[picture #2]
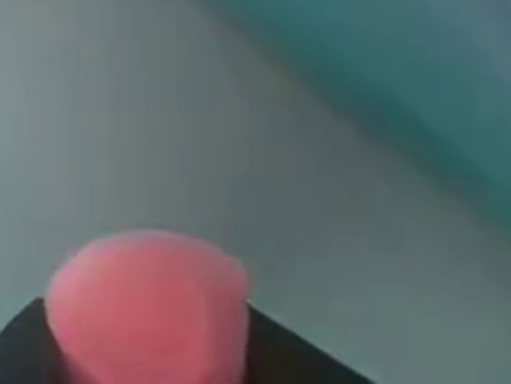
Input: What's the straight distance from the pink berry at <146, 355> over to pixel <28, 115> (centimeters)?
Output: approximately 4.6 cm
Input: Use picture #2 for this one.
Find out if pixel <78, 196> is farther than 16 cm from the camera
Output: no
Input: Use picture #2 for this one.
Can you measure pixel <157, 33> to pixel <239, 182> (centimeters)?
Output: approximately 2.6 cm
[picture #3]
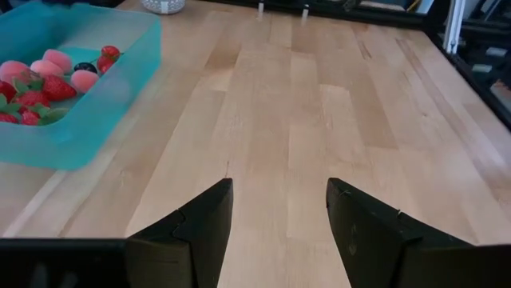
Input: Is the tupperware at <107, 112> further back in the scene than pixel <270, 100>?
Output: no
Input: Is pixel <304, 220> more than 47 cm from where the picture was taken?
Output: no
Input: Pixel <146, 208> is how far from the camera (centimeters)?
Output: approximately 23.8 cm
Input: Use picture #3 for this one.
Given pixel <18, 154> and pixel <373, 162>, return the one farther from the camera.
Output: pixel <373, 162>
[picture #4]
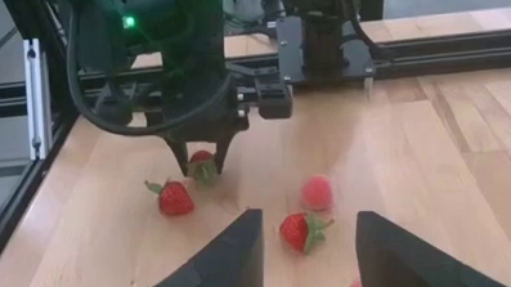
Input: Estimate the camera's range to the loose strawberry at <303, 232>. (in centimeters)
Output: approximately 35.3 cm
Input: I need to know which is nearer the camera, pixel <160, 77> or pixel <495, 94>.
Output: pixel <160, 77>
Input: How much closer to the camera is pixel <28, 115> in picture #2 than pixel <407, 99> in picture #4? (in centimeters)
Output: 41.6 cm
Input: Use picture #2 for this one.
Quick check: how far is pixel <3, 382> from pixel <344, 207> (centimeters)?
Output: approximately 6.5 cm
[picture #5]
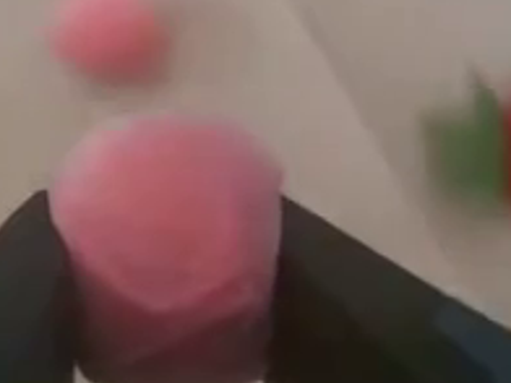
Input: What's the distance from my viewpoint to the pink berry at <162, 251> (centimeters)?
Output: approximately 8.8 cm
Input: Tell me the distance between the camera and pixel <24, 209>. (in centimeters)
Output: approximately 9.3 cm
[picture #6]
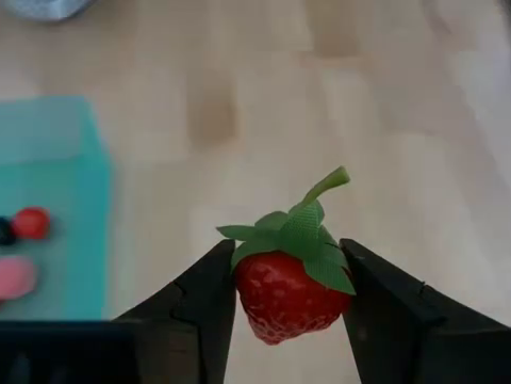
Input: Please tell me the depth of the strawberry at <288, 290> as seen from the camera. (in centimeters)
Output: approximately 8.3 cm
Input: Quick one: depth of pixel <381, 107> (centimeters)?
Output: approximately 34.1 cm
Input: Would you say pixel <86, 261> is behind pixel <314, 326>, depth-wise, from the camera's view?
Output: yes
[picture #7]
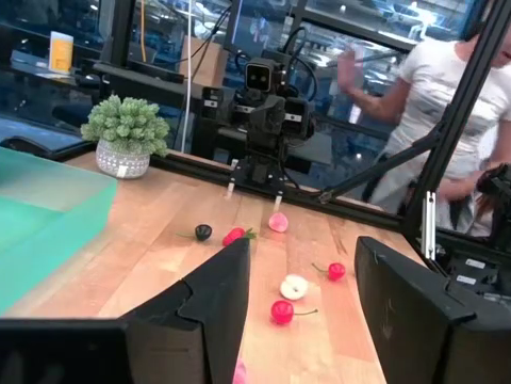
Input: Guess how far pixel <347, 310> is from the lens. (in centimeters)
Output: approximately 43.5 cm
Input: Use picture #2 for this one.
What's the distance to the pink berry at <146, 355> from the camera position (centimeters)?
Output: approximately 8.7 cm
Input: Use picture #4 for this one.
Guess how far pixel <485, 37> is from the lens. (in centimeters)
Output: approximately 58.9 cm
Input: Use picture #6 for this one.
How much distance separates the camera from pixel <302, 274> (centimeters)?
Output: approximately 8.4 cm
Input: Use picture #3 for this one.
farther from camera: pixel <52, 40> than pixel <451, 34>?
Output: no
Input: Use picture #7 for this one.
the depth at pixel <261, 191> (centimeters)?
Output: approximately 76.4 cm
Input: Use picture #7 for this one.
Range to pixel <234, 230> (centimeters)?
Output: approximately 51.6 cm
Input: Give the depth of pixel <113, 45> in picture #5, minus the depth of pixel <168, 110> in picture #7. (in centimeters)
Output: -90.8 cm
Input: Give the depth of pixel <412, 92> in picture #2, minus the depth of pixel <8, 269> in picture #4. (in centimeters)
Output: -27.5 cm
